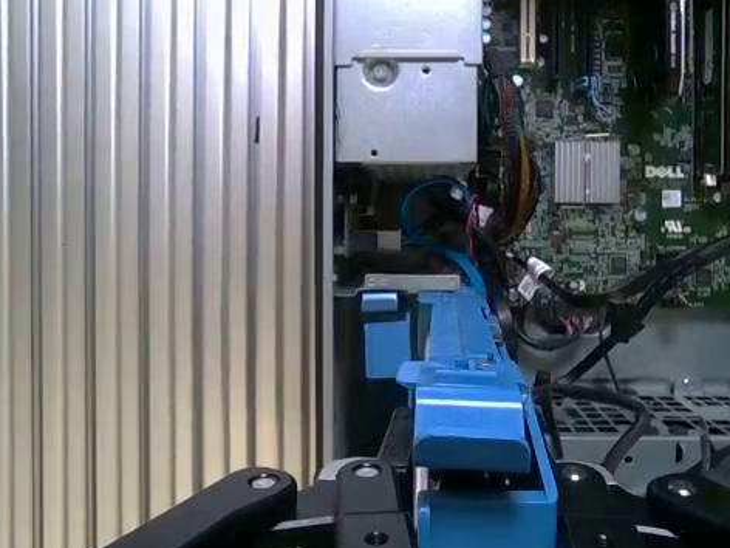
(1) How far is it from pixel (586, 536) over to pixel (648, 370), in cm?
Solution: 37
(2) Please give distance of pixel (698, 215) from pixel (90, 116). [cm]
Solution: 43
(3) how far is pixel (68, 335) from pixel (432, 502) in real life
[cm]
Solution: 41
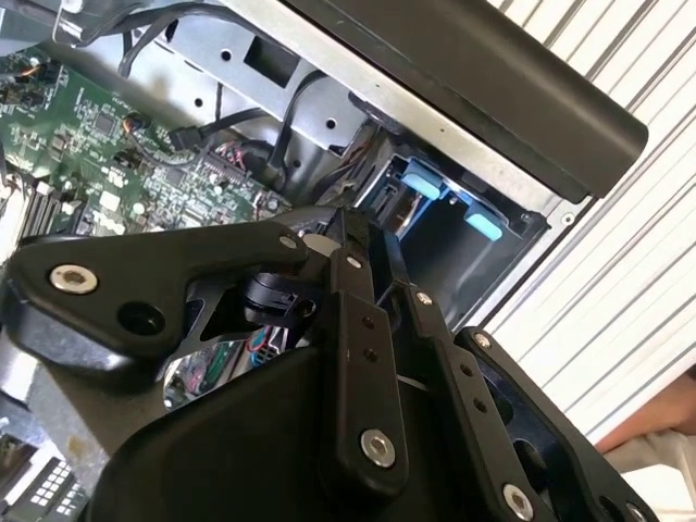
(4) How far is it from pixel (364, 447) over to pixel (460, 469), in cm?
Solution: 2
(5) Please give distance of pixel (309, 484) from pixel (493, 202). [cm]
Solution: 15
(6) how far is pixel (298, 246) from pixel (159, 71) in real life
[cm]
Solution: 26
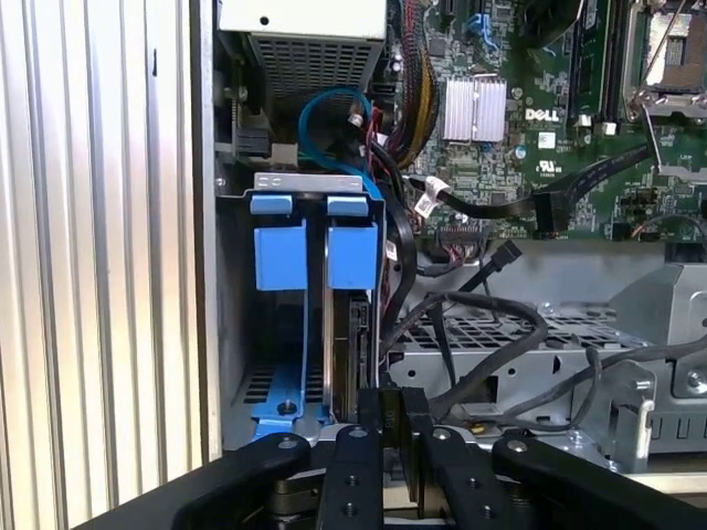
(7) How far is it from pixel (283, 261) over to pixel (129, 36), in cm?
Solution: 24
(8) Please give distance of pixel (42, 301) from pixel (484, 31). [cm]
Solution: 37
(9) how far is pixel (454, 48) from pixel (19, 426) in real life
[cm]
Solution: 43
